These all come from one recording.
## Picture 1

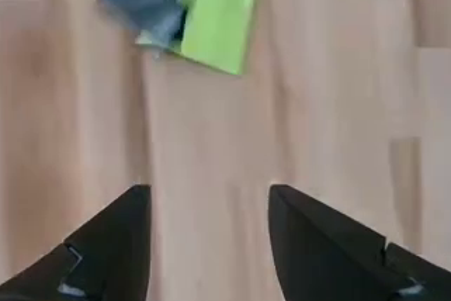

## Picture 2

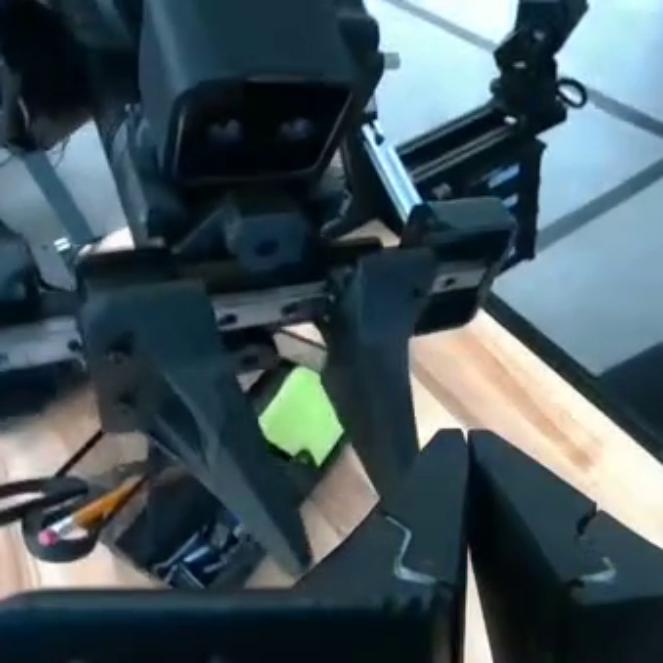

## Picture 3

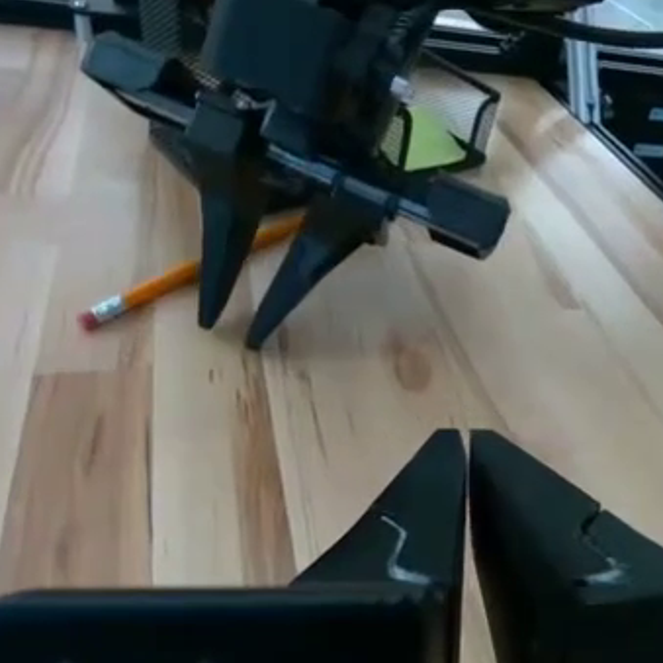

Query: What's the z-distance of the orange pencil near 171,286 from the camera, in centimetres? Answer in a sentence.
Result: Relative to the camera, the orange pencil near 171,286 sits at a depth of 29.5 centimetres.
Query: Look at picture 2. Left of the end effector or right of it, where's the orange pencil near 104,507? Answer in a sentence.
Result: With the gripper as reference, the orange pencil near 104,507 sits to the left.
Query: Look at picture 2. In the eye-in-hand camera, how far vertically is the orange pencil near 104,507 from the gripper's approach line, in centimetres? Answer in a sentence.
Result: On the wrist cam picture, the orange pencil near 104,507 is away from where the fingers aim, vertically, by 15.4 centimetres down.
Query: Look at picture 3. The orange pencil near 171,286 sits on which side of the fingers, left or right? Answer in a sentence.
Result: The side of the gripper that the orange pencil near 171,286 is on is the left.
